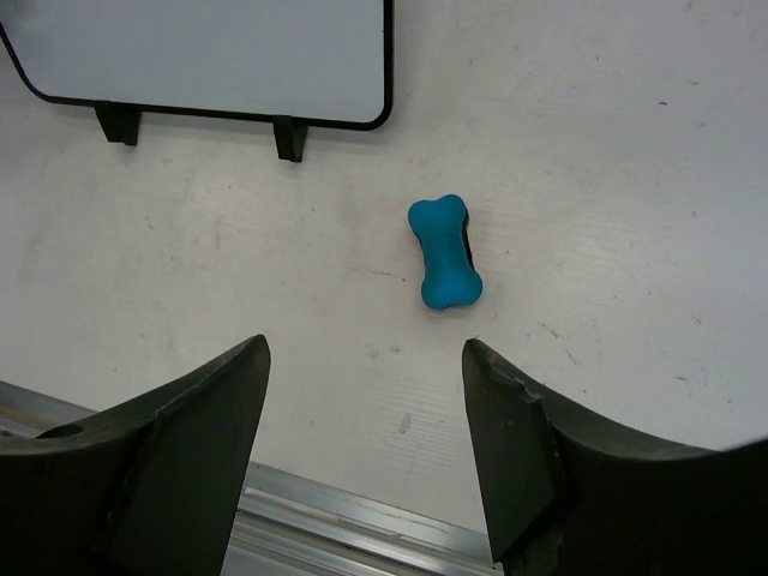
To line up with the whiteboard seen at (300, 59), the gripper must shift left.
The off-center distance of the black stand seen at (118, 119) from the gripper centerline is 0.200 metres left.
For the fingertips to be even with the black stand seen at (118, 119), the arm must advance 0.248 metres.
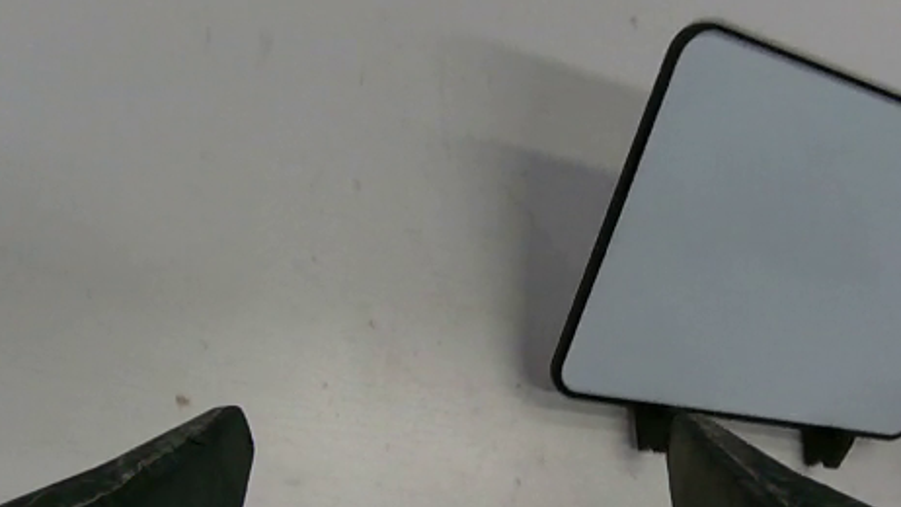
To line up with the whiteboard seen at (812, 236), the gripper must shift right.
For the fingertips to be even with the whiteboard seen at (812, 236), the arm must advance 0.247 metres.
